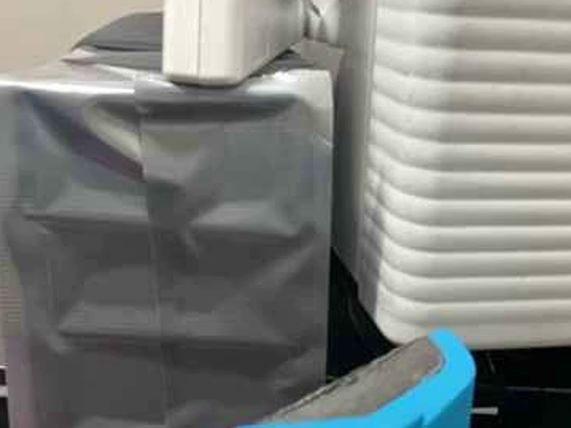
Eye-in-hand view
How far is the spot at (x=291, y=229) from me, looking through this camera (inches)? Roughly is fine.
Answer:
roughly 8 in
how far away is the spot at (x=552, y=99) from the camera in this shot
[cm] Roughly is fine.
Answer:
roughly 17 cm
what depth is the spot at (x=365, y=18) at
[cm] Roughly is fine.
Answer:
roughly 21 cm
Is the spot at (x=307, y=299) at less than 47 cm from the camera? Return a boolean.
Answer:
true
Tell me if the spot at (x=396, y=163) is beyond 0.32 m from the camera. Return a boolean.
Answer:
false
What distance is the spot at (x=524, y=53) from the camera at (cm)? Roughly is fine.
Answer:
roughly 17 cm
